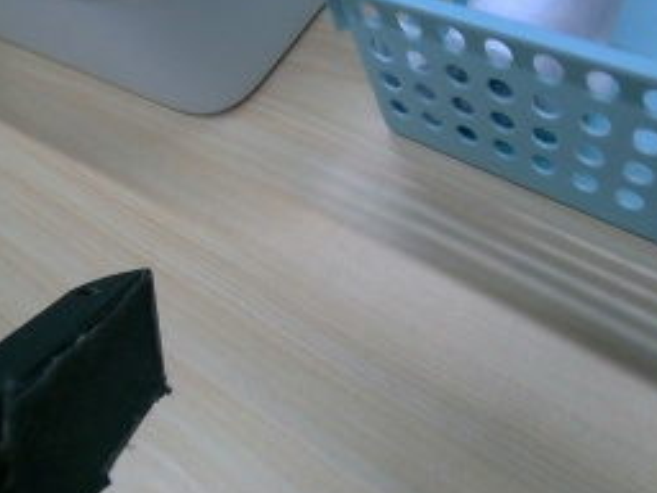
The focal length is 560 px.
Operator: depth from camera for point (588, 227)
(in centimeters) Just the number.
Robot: 19.4
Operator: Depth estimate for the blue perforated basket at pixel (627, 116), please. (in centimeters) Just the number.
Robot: 14.1
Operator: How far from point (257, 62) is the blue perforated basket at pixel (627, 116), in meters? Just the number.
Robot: 0.173
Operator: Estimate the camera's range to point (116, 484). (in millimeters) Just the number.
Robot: 201
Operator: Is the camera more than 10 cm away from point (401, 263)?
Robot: yes
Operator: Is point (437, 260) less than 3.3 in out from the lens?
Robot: no
